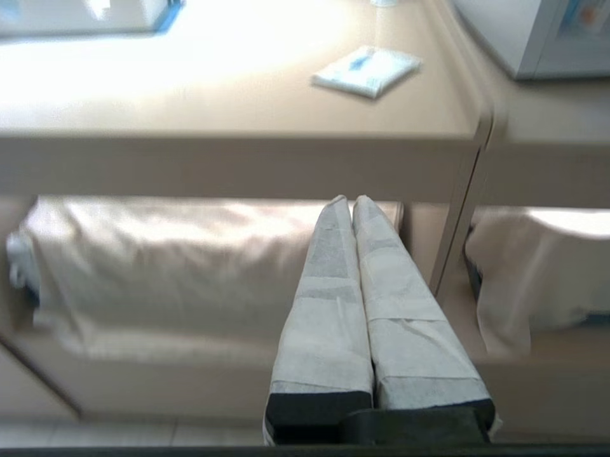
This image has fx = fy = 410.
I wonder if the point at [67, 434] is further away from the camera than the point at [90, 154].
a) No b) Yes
b
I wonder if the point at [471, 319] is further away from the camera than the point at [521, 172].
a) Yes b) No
a
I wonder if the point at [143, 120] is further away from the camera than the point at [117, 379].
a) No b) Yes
a
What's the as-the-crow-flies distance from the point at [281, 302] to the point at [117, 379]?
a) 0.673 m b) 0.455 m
b
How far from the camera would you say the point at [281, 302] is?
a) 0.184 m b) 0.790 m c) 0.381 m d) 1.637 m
b
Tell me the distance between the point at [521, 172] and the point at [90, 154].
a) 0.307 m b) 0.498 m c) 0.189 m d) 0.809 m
b
